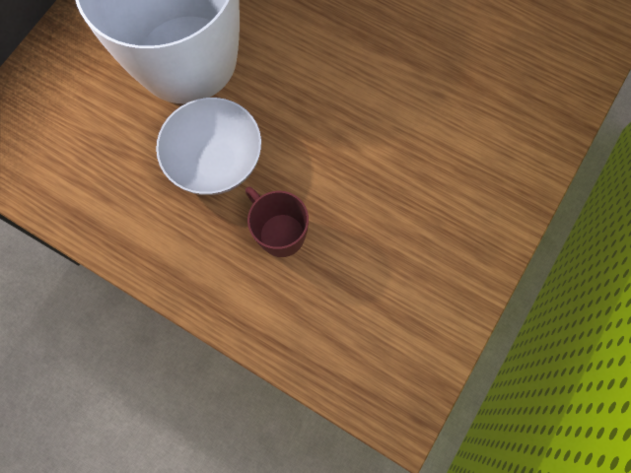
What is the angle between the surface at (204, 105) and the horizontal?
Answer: 74 deg
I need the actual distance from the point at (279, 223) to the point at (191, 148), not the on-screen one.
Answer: 0.187 m
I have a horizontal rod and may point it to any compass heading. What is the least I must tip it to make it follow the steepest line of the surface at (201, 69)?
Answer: 83 deg
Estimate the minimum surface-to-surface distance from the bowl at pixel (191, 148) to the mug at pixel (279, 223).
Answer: 0.011 m
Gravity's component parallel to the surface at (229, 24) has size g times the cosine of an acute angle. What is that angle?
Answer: 4 deg
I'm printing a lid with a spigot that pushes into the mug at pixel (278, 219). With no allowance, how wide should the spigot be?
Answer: 0.079 m
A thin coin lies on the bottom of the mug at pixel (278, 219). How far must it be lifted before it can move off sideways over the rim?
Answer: 0.075 m
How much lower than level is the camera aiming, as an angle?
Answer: 73 deg
